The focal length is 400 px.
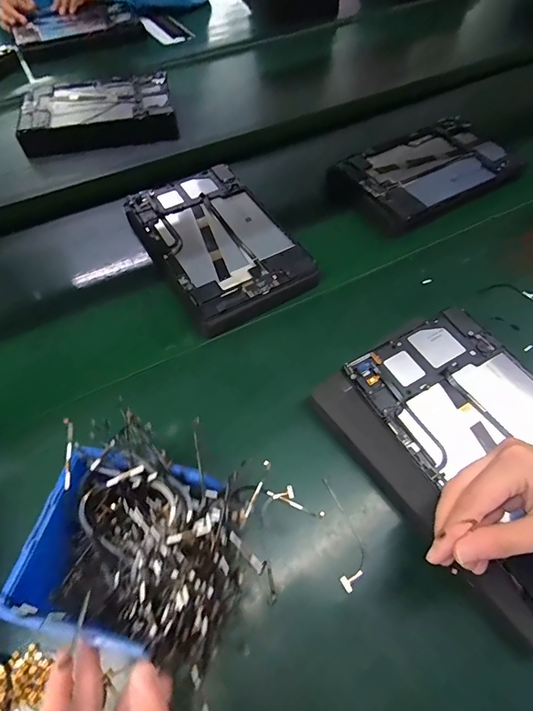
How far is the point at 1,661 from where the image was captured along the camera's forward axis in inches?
11.27

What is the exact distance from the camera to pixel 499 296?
1.519 ft

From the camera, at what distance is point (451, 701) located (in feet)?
0.894

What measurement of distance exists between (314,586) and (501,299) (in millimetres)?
366

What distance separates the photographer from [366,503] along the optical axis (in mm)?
344

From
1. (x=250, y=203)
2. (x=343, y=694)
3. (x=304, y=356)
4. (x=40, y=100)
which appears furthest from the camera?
(x=40, y=100)

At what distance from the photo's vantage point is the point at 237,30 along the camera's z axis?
90.7cm

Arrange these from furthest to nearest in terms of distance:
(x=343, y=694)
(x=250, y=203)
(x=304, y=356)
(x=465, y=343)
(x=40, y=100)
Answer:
(x=40, y=100) → (x=250, y=203) → (x=304, y=356) → (x=465, y=343) → (x=343, y=694)

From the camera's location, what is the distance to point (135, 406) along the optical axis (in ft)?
1.337

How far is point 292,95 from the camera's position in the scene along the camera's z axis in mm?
950

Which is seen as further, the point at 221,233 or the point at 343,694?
the point at 221,233

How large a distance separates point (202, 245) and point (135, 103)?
0.332 metres

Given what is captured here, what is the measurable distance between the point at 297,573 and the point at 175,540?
0.106 meters

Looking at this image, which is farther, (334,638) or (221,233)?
(221,233)

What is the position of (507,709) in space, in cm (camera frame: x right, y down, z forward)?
(16.0, 23.5, 26.7)

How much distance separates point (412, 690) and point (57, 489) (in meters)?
0.288

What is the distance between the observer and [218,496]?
0.298 m

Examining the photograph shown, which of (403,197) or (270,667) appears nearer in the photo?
(270,667)

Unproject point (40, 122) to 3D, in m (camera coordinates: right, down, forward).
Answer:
(-0.345, -0.356, 0.617)

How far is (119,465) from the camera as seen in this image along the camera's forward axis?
12.00 inches

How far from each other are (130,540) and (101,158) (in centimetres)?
61.5

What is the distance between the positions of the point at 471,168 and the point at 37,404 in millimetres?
610

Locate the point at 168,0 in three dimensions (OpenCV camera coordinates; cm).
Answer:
(-19.4, -70.1, 79.6)
